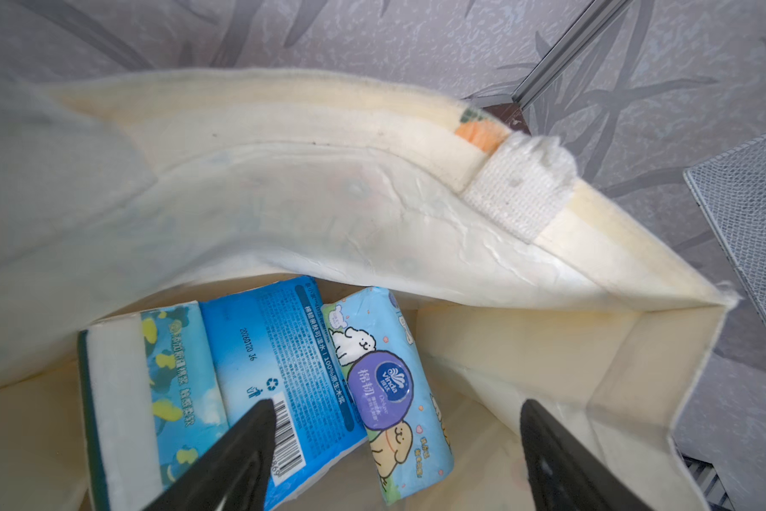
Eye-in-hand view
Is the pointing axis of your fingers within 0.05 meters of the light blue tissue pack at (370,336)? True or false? false
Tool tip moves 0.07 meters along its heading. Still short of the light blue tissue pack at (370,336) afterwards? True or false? true
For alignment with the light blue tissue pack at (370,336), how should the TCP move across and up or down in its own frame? 0.023 meters left, 0.062 meters down
